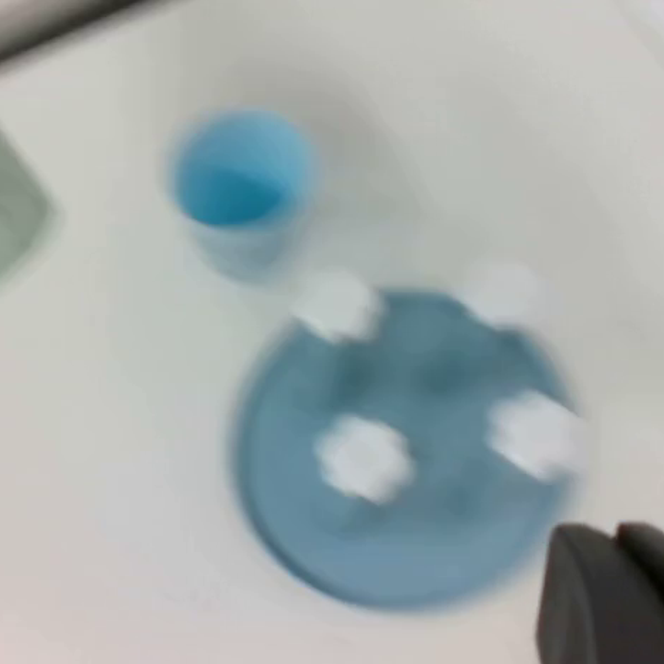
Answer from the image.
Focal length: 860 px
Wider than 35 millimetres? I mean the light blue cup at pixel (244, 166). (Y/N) Y
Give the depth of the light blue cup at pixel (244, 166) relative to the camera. 49.7 centimetres
